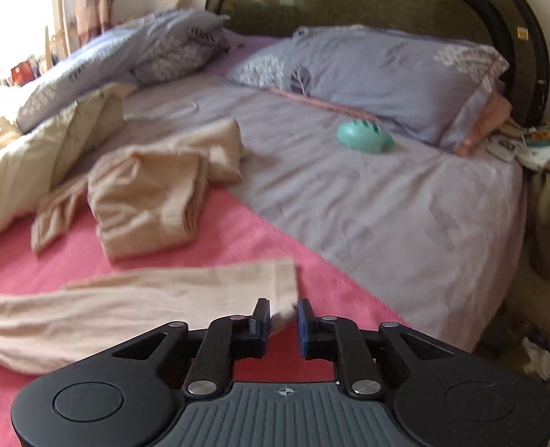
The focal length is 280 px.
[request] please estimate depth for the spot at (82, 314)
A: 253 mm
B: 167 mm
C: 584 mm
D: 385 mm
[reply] B
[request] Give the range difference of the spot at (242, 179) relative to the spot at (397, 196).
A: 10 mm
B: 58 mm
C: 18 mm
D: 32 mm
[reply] B
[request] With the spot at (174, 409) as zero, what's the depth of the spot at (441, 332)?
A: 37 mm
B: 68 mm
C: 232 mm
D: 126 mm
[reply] D
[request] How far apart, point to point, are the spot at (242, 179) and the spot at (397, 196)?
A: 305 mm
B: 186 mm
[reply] B
